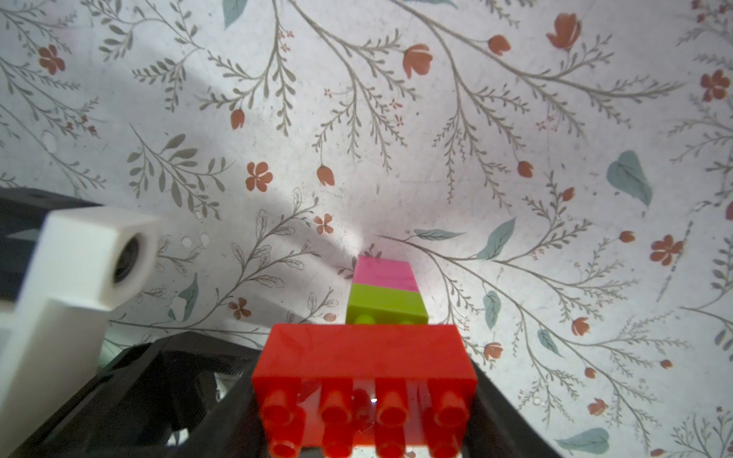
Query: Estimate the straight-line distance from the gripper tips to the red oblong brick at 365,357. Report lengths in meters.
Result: about 0.025m
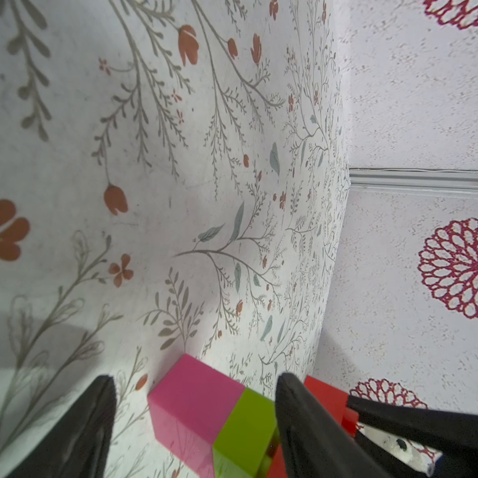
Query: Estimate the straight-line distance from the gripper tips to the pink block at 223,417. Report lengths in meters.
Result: about 0.030m
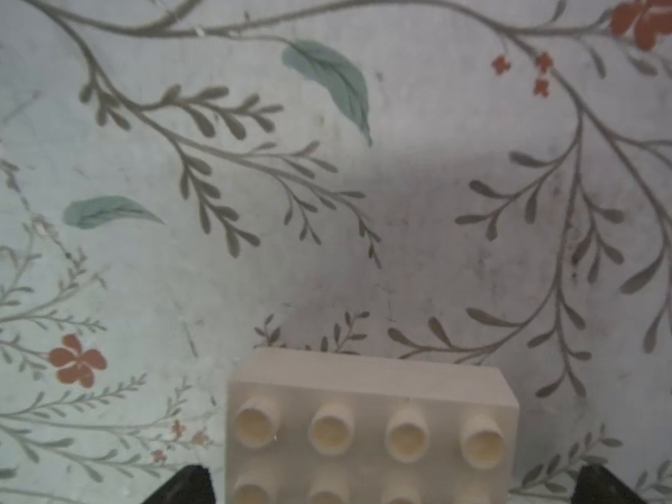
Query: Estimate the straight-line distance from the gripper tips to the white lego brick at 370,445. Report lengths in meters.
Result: about 0.021m
